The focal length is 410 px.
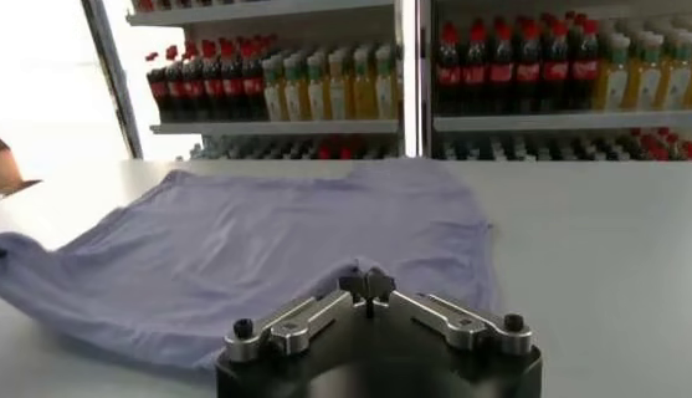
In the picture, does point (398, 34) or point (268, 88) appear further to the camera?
point (268, 88)

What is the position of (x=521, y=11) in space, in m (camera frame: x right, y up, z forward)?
(0.572, 0.610, 1.296)

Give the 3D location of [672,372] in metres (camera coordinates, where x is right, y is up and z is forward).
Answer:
(0.250, -0.132, 0.305)

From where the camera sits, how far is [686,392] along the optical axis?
0.290m

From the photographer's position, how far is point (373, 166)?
71.3cm

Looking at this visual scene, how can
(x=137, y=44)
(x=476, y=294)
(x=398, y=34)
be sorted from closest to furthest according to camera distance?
1. (x=476, y=294)
2. (x=398, y=34)
3. (x=137, y=44)

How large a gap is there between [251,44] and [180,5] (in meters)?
0.240

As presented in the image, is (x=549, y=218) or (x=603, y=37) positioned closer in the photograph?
(x=549, y=218)

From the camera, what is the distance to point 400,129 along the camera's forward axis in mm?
1128

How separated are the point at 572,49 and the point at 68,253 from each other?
1193mm

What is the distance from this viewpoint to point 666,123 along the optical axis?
3.437 feet

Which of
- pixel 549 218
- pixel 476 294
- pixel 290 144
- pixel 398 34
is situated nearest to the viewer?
pixel 476 294

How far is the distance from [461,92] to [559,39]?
0.282 m

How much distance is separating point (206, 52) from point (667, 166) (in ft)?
4.082

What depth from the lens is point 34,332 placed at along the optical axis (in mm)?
413

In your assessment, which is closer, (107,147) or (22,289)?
(22,289)

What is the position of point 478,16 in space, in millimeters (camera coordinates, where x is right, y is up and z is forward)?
(443, 605, 1326)

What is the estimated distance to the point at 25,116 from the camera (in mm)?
2378

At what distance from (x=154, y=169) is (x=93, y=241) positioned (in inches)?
10.83

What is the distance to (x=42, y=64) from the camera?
219.9 centimetres

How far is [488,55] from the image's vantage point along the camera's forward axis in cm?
112.3

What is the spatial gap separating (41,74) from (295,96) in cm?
181.7

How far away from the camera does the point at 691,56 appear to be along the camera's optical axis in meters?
0.991
